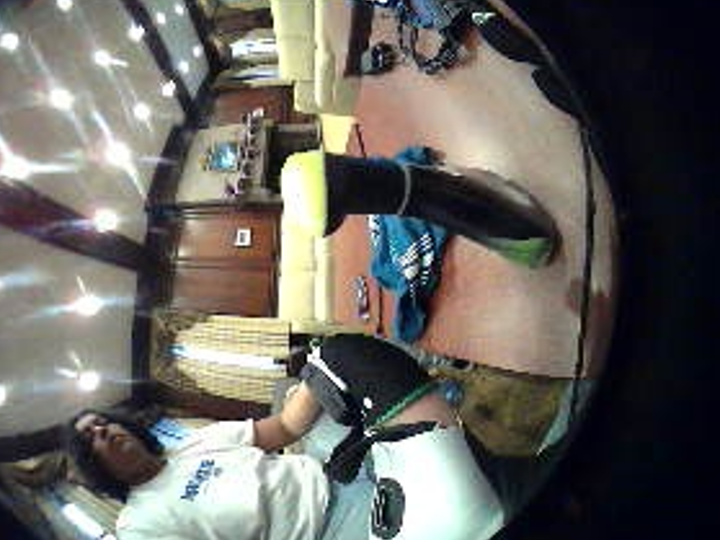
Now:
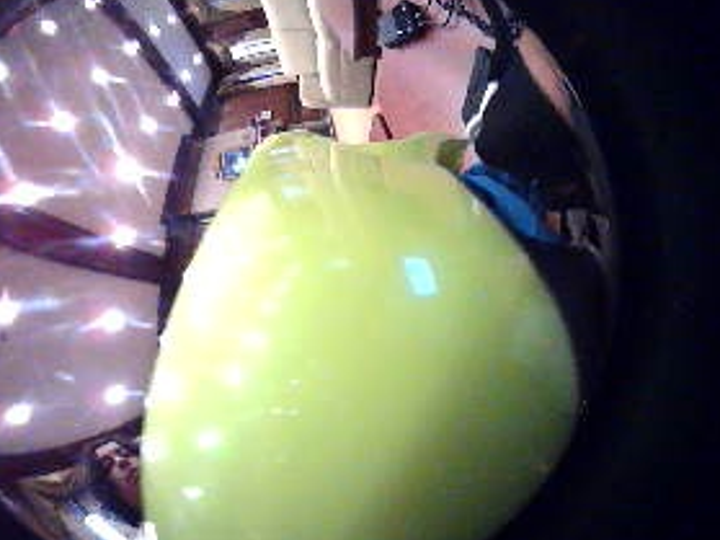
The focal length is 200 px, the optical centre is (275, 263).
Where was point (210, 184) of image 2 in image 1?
[196, 176]
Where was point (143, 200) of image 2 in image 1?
[129, 186]
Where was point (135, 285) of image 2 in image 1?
[114, 270]
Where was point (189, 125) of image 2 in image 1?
[181, 116]
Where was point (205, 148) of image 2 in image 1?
[194, 140]
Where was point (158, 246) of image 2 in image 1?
[139, 234]
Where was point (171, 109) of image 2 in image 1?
[165, 99]
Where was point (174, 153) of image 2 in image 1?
[163, 143]
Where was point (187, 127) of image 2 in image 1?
[178, 118]
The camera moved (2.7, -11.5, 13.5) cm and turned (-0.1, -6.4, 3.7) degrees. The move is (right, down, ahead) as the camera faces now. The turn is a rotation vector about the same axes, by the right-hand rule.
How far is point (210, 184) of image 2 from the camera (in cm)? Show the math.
Match in image 1: (196, 176)
Lens distortion: too large to triangulate
Depth ≈ 424.1 cm
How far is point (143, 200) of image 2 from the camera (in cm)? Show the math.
Match in image 1: (129, 186)
Lens distortion: too large to triangulate
Depth ≈ 376.3 cm
